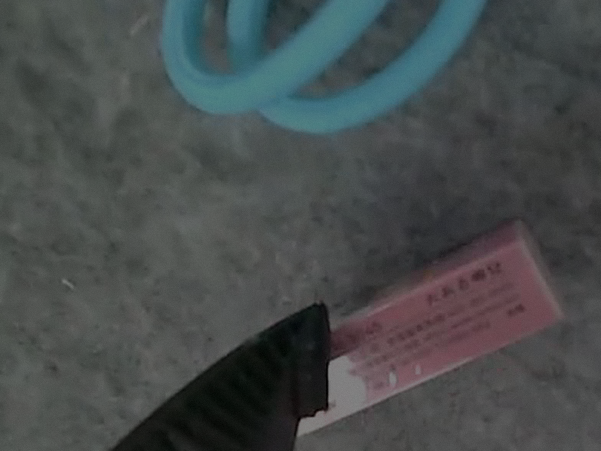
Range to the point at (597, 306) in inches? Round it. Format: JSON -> {"result_in": 5}
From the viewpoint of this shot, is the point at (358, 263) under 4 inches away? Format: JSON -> {"result": false}
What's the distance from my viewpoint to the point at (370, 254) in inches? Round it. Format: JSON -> {"result_in": 5}
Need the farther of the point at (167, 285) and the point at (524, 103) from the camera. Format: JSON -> {"result": "point at (167, 285)"}
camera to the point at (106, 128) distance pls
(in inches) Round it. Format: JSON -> {"result_in": 5}
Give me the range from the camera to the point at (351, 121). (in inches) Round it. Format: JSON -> {"result_in": 5}
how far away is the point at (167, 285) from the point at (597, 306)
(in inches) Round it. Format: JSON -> {"result_in": 3}
